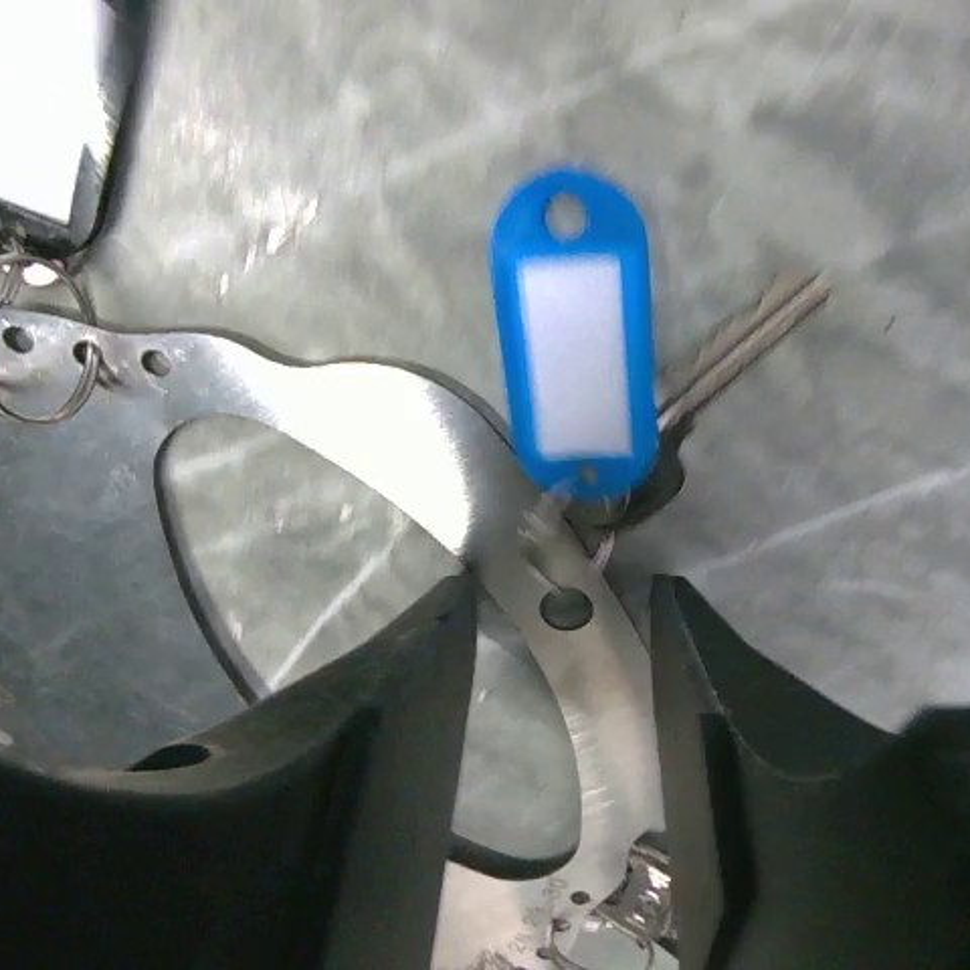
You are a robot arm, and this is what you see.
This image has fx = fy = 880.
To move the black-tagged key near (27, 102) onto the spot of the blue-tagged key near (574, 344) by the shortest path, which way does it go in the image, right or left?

right

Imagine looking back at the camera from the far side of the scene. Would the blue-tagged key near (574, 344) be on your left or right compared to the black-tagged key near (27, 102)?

left

